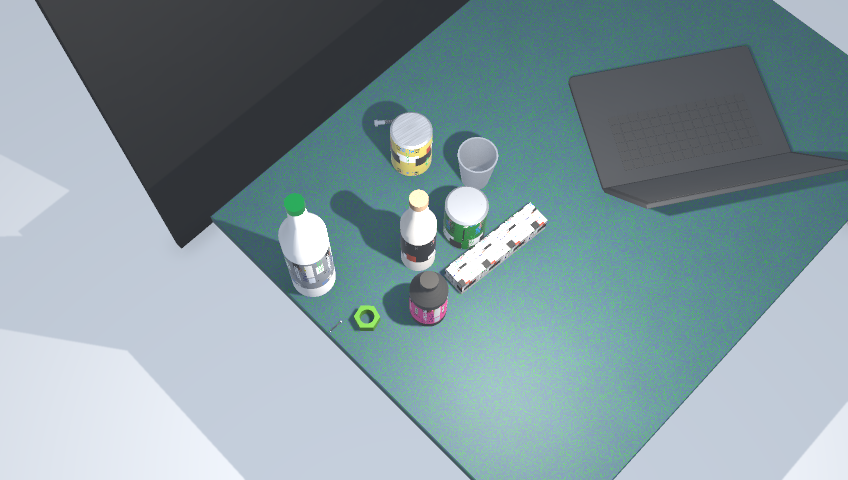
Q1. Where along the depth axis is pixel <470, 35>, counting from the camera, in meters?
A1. The distance between the lens and pixel <470, 35> is 1.87 m.

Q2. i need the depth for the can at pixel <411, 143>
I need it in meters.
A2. In this image, the depth of the can at pixel <411, 143> is roughly 1.66 m.

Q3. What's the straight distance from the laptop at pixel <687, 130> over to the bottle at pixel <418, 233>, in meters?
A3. The Euclidean distance from the laptop at pixel <687, 130> to the bottle at pixel <418, 233> measures 0.58 m.

